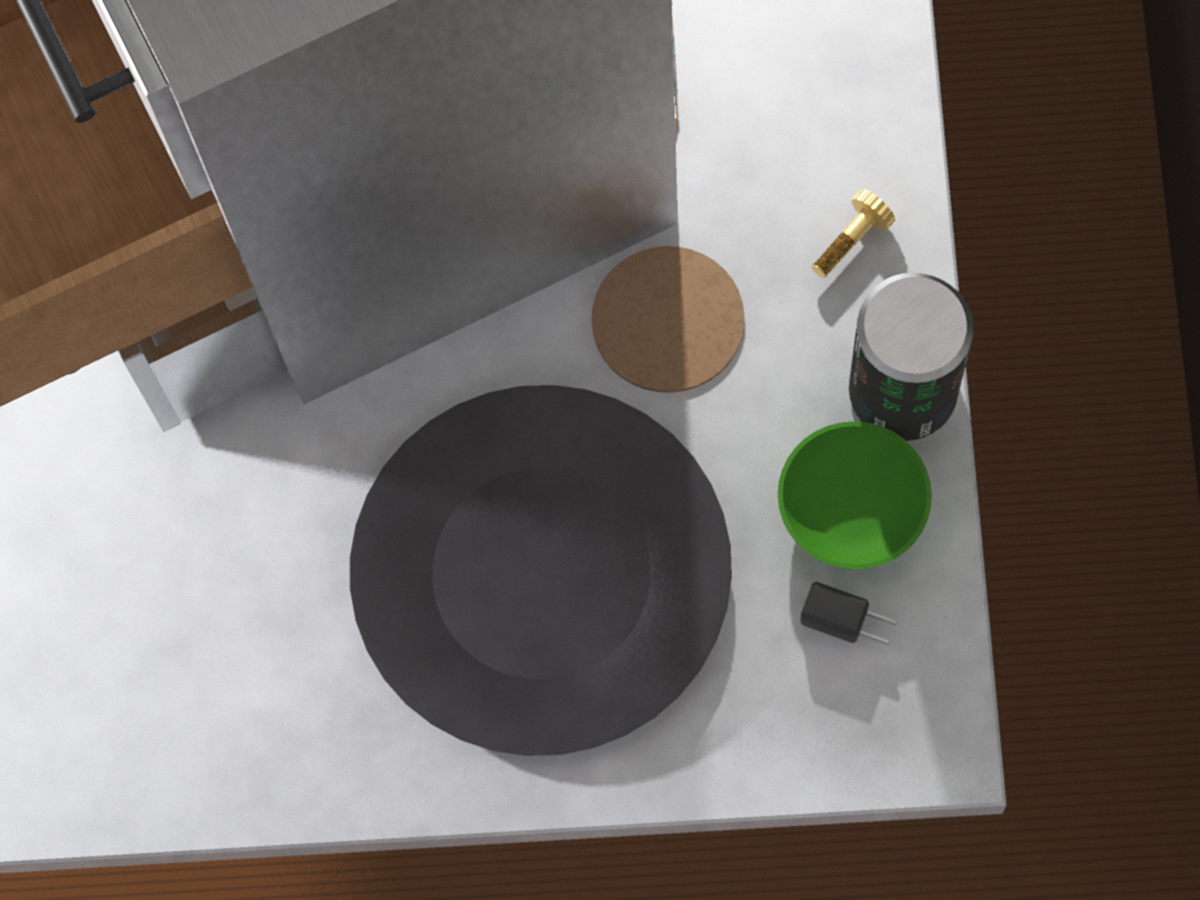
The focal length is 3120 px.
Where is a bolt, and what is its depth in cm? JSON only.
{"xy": [855, 230], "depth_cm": 189.9}
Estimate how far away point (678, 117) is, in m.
1.940
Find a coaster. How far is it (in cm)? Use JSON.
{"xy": [668, 319], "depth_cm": 190.3}
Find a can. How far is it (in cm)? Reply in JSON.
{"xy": [910, 354], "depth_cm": 176.7}
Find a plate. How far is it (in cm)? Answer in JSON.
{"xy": [540, 570], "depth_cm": 186.0}
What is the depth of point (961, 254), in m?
2.766
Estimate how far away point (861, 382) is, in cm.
181.9
